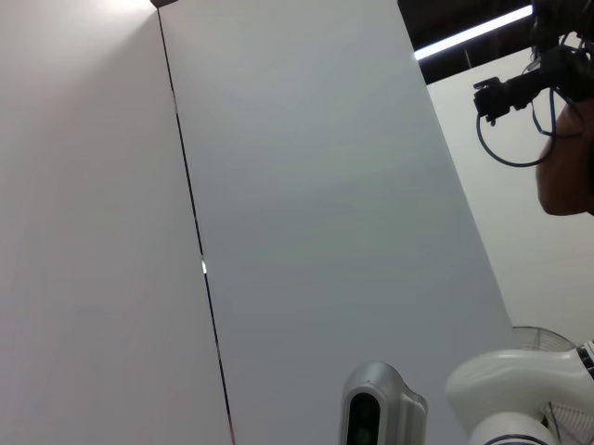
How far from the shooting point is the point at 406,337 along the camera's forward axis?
2.524 ft

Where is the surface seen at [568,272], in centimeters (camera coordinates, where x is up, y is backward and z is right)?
(-20.6, -249.8, 121.3)

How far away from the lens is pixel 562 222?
2.542 metres

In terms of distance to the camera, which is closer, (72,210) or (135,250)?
(72,210)

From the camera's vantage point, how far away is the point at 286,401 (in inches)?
31.66

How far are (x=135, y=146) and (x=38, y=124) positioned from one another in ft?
0.657

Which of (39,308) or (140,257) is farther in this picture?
(140,257)

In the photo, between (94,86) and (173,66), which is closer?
(94,86)

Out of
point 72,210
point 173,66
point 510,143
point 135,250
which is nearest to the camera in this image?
point 72,210

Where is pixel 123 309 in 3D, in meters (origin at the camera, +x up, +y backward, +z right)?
(-0.099, -0.667, -0.196)

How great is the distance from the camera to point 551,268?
2.520 m

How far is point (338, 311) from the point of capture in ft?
2.658

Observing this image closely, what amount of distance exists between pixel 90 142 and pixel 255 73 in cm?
34.7

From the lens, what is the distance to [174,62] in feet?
3.400

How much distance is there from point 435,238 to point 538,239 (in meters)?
1.997

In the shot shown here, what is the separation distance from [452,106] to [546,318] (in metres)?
1.103

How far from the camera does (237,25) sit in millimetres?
1002

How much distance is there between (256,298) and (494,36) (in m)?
4.160

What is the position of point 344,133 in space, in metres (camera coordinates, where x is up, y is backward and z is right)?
(0.143, -0.873, 0.083)

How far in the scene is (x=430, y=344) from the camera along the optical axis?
757 millimetres

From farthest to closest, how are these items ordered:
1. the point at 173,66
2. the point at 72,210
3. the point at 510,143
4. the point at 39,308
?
1. the point at 510,143
2. the point at 173,66
3. the point at 72,210
4. the point at 39,308

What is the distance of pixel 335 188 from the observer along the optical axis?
2.812ft

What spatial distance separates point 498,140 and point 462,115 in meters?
0.363
